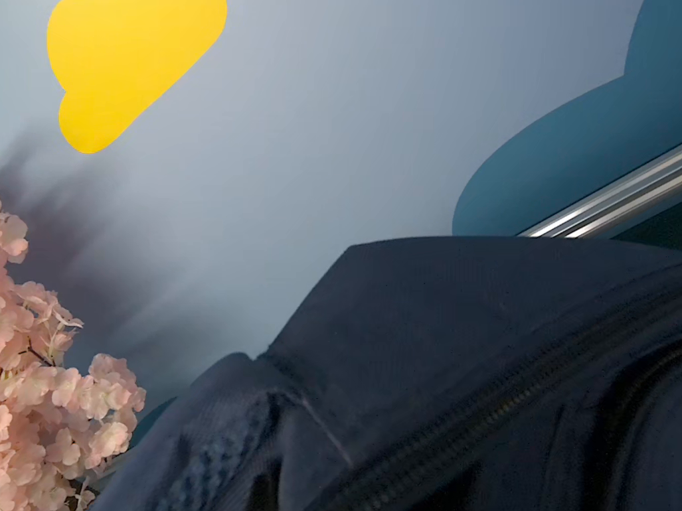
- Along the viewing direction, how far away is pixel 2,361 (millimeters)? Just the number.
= 392
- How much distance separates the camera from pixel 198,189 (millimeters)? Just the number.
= 503
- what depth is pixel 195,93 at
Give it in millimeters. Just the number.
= 450
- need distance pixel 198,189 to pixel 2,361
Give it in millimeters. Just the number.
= 265
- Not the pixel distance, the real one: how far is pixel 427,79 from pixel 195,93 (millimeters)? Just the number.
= 239
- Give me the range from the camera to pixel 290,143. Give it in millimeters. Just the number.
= 493
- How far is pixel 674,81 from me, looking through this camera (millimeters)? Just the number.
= 522
